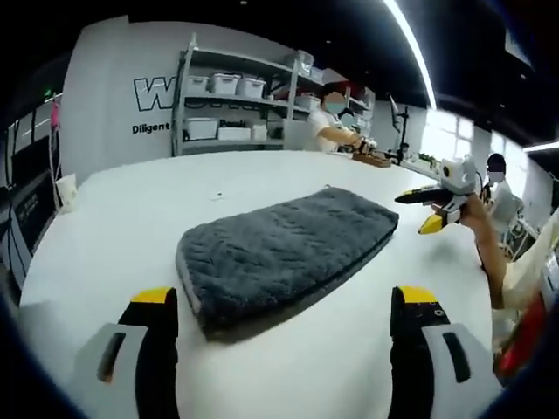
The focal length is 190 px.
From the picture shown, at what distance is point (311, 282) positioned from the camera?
0.177 metres

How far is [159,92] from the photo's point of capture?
1.628 m

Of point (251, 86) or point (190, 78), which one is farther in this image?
point (251, 86)

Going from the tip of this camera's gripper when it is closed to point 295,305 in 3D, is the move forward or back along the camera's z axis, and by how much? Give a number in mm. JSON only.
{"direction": "forward", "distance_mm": 46}

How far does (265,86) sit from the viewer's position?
2628 mm

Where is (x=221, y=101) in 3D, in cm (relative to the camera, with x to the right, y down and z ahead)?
(-90.7, -157.4, 227.1)

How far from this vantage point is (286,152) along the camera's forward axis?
1.216m

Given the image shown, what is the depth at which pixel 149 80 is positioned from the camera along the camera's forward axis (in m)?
1.442

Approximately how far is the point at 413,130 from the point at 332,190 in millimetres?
6337

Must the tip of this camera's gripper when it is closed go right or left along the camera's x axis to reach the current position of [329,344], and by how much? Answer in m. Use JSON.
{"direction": "right", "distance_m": 0.044}

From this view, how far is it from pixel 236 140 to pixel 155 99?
129.8 cm

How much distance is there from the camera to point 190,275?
146 millimetres

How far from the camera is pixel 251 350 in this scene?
0.120 metres

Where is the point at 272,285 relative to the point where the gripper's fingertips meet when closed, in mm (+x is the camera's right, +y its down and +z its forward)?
(-7, 19, 35)

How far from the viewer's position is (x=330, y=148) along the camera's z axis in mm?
1549

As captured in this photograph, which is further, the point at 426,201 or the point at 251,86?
the point at 251,86

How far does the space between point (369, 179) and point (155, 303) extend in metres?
0.865

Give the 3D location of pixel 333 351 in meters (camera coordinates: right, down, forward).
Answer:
(0.044, 0.125, 0.123)

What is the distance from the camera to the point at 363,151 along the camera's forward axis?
4.430ft

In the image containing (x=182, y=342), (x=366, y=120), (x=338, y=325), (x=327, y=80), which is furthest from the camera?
(x=366, y=120)

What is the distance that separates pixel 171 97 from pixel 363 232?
266.3 cm

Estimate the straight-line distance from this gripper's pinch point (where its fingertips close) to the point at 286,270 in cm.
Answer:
6.1

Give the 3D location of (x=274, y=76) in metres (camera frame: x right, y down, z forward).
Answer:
(-0.146, -2.233, 2.527)

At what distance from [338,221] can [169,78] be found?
2699mm

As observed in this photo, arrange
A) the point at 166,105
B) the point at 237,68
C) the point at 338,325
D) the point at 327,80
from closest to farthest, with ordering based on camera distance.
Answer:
the point at 338,325, the point at 166,105, the point at 237,68, the point at 327,80

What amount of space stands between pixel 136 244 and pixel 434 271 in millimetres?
477

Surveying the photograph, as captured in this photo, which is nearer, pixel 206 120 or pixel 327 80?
pixel 206 120
